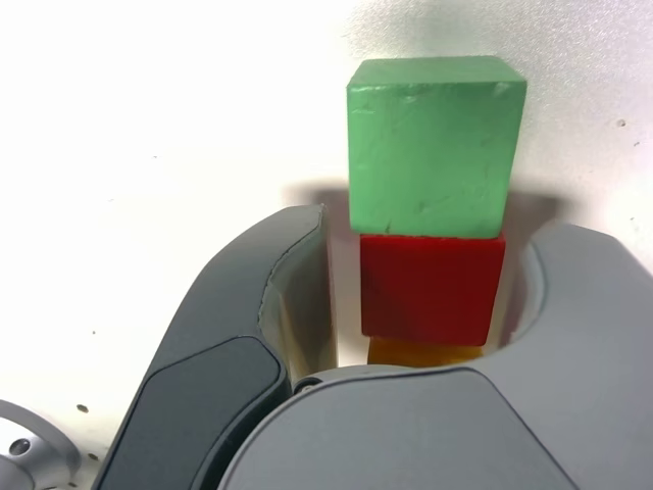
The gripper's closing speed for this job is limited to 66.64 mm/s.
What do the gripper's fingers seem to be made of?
They seem to be made of grey plastic or a similar smooth material.

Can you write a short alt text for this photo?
A wrist camera view of grey gripper fingers around a line of green, red and orange blocks on a pale surface.

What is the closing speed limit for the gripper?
The gripper's closing speed is limited to 66.64 mm/s.

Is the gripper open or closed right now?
Open

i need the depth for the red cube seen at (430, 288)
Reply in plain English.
The distance between the lens and the red cube seen at (430, 288) is 4.5 inches.

